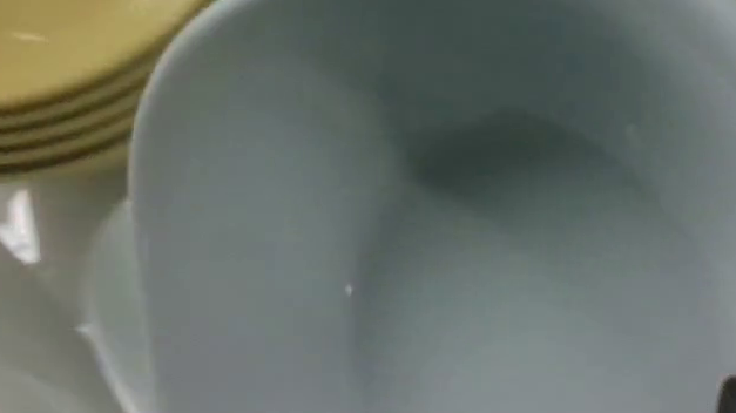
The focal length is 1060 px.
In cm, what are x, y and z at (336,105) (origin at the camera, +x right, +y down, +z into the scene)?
(-0.5, -1.5, 15.4)

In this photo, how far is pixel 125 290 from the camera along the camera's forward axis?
46.7cm

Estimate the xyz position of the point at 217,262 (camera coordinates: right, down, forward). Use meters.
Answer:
(-0.022, 0.008, 0.160)

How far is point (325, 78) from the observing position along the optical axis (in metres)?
0.15

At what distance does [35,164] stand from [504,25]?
299 mm

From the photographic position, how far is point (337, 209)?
160 mm

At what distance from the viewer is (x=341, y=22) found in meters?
0.14

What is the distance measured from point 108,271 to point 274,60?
1.127 ft

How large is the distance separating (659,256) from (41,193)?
0.41 metres

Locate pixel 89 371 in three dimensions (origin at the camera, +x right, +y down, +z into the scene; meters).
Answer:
(-0.117, 0.069, 0.458)

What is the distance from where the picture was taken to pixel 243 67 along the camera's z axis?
0.493 feet

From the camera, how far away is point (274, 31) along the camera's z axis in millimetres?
147

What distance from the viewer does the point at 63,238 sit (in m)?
0.49

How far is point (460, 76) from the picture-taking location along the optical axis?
14.7 centimetres

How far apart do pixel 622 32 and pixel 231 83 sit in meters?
0.06

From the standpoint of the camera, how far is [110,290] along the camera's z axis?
18.41 inches

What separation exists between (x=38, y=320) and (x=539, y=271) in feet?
1.19
